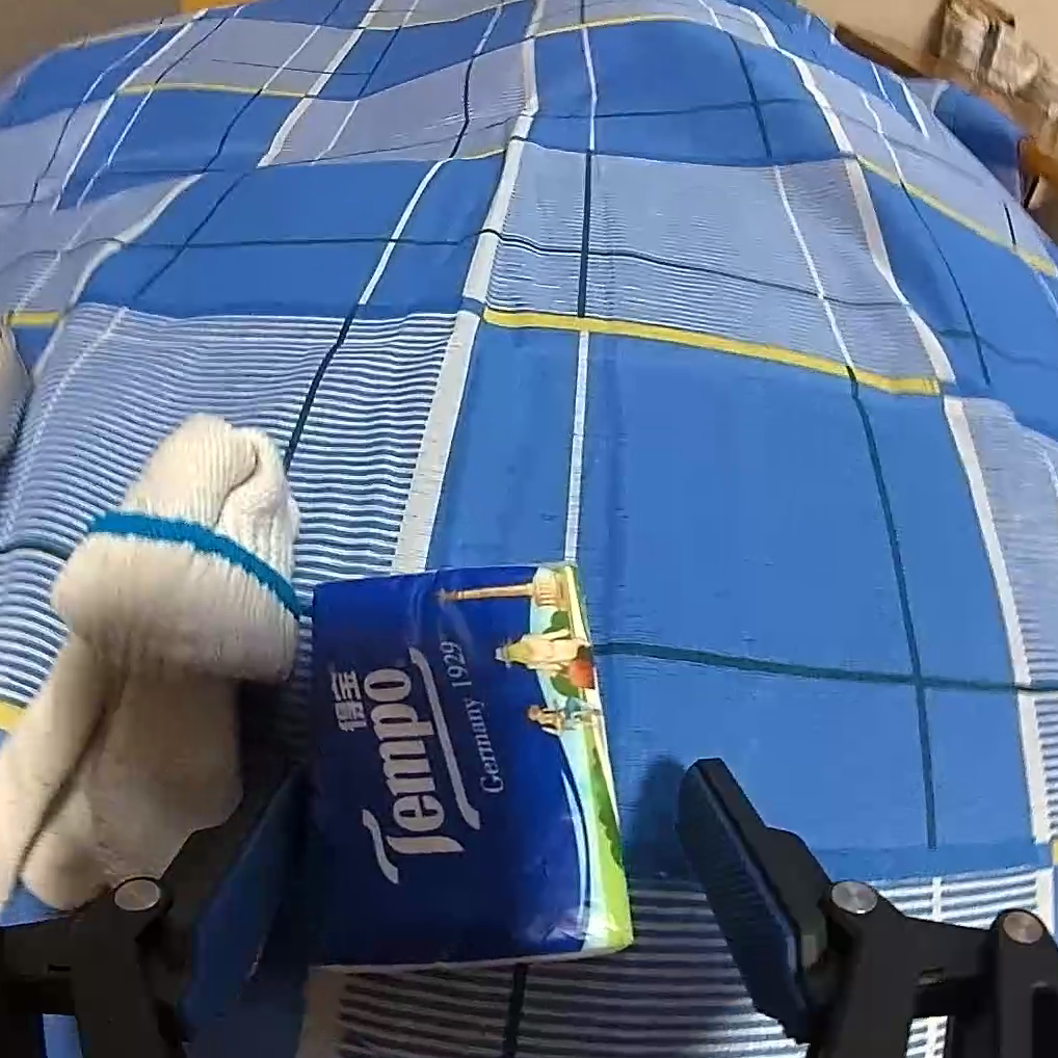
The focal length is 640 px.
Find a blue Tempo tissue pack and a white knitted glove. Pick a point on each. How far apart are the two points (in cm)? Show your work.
Blue Tempo tissue pack: pixel (472, 762), depth ≈ 10.1 cm
White knitted glove: pixel (144, 658), depth ≈ 10.0 cm
Difference across the image ≈ 6.0 cm
Depth difference = 10.1 − 10.0 = 0.1 cm
Straight-line distance = √(difference across the image² + depth difference²) = √(6.0² + 0.1²) = 6.0 cm
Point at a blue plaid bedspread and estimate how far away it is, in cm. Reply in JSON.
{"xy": [716, 450], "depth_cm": 16.7}
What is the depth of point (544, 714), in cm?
10.4
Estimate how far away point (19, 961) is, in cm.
5.6
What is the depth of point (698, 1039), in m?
0.097
